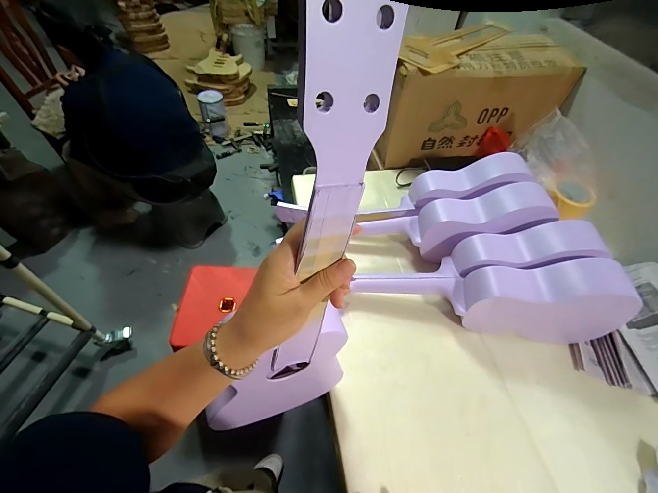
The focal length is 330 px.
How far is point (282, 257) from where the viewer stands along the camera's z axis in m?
0.254

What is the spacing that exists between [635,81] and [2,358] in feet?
6.573

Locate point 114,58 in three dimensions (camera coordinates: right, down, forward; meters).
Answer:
(-0.710, -0.624, 1.082)

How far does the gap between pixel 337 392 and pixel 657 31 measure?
47.81 inches

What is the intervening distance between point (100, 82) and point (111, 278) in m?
0.871

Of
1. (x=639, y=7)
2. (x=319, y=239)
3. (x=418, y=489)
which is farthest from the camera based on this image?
(x=639, y=7)

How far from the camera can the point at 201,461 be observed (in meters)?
1.114

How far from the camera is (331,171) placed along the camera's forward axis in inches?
7.84

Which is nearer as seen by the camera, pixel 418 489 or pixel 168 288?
pixel 418 489

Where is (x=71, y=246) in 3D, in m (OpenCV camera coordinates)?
(-1.231, -0.001, 1.560)

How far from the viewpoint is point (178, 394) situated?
0.283m

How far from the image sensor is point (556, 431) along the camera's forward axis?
558 mm

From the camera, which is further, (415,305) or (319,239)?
(415,305)

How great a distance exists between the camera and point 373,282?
2.197 feet

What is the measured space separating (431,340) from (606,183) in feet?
2.043

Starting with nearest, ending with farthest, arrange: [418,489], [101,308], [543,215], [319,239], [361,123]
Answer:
[361,123] < [319,239] < [418,489] < [543,215] < [101,308]

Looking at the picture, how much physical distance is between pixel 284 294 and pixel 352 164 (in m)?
0.109

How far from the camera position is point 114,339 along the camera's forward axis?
125.9 cm

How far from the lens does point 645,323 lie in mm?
667

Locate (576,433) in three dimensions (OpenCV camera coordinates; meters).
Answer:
(0.424, 0.321, 0.558)

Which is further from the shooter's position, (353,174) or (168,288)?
(168,288)

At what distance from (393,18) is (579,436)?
0.708 m

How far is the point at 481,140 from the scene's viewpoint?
0.974m
